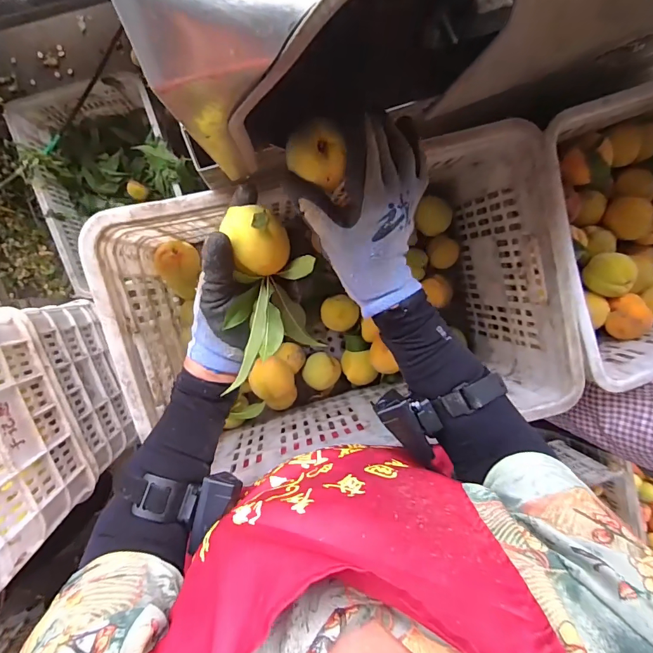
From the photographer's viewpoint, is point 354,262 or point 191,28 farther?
point 354,262

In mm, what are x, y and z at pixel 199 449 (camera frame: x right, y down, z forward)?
(-124, 119, 396)

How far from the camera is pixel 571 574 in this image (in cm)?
23.0

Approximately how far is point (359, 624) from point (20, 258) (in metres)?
1.597

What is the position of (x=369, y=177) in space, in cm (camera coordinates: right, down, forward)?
(3.3, -11.3, 31.0)

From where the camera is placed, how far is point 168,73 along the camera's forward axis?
16.9 cm

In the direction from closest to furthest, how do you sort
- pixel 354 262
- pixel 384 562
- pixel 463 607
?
pixel 463 607, pixel 384 562, pixel 354 262

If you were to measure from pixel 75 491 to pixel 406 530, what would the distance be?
0.669 m

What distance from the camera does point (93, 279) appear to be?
0.431 metres

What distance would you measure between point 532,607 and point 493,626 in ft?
0.075

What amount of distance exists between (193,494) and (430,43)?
450 mm

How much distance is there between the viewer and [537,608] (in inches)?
8.06

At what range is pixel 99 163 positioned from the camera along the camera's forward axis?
123.9 centimetres

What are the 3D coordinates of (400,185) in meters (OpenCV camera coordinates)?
(0.060, -0.115, 0.330)

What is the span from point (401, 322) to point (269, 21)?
0.248m

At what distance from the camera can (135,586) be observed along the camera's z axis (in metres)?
0.283

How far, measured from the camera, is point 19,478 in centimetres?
56.4

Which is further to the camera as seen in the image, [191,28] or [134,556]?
[134,556]

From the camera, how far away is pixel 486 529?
26.2 cm

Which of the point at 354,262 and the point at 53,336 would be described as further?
the point at 53,336

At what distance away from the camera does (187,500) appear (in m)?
0.379

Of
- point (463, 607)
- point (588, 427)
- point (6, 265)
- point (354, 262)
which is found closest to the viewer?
point (463, 607)

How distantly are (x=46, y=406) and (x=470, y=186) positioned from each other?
2.541 feet
